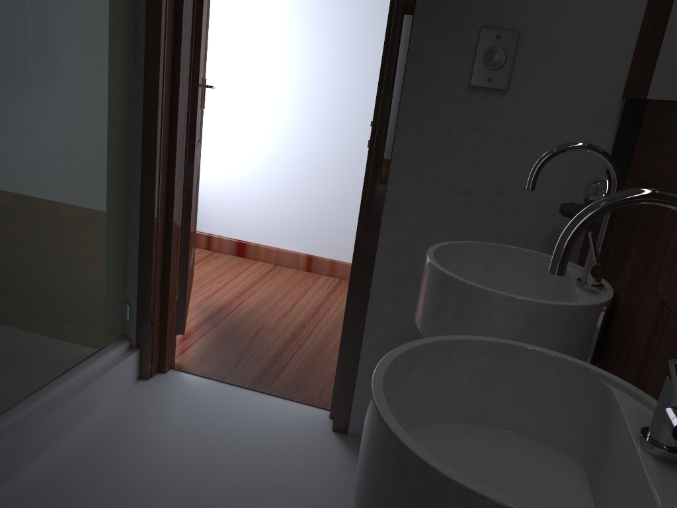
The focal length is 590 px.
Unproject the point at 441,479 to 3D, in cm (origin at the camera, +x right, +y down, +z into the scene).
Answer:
(11, 23, 60)

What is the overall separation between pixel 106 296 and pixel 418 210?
3.71 feet

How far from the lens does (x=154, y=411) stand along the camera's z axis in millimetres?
2096

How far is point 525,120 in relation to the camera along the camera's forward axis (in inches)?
66.5

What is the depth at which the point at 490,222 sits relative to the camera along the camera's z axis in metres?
1.79

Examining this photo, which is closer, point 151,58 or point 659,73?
point 659,73

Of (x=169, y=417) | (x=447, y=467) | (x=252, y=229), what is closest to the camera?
(x=447, y=467)

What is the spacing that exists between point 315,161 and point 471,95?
6.22 feet

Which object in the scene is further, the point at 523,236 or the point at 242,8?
the point at 242,8

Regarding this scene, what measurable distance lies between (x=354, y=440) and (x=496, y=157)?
1.10 metres

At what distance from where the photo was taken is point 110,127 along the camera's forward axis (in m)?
1.90

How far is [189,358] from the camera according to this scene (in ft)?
8.13

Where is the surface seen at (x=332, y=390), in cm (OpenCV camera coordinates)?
(-2, 56, 239)

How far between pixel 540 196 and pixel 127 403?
5.20 ft

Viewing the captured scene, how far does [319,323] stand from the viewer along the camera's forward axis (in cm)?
299

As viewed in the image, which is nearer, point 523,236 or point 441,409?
point 441,409

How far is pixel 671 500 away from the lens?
626mm

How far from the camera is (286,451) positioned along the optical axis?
1981 mm

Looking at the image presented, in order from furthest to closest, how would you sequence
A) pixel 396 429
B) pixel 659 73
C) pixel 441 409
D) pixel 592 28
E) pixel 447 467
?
1. pixel 592 28
2. pixel 659 73
3. pixel 441 409
4. pixel 396 429
5. pixel 447 467

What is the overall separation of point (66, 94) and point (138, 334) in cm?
94

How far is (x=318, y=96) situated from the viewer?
11.2ft

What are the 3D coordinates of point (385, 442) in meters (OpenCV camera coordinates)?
(0.05, 0.22, 0.68)

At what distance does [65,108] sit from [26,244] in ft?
1.33
